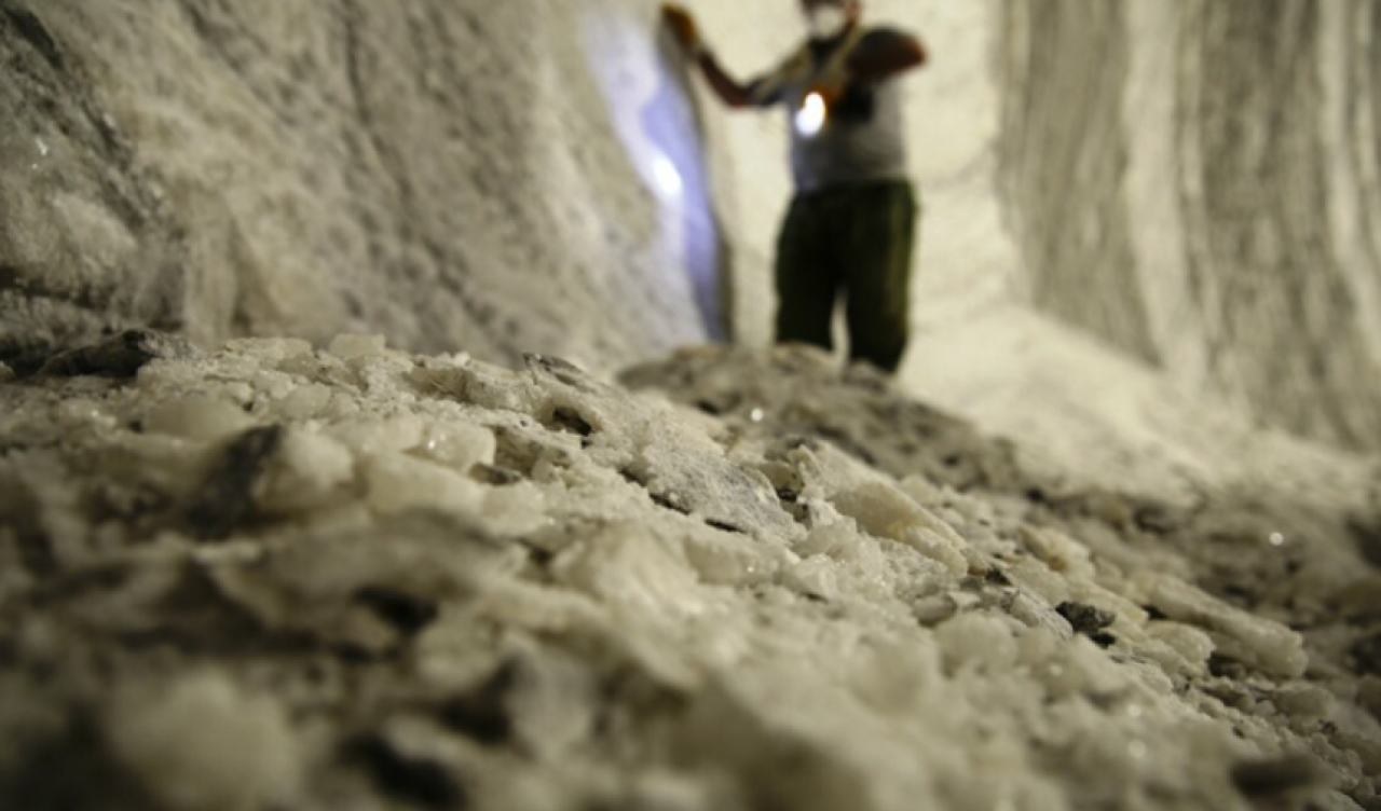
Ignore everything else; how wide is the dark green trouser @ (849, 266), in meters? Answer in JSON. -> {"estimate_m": 0.491}
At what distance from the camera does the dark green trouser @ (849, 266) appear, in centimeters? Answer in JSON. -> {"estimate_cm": 386.0}
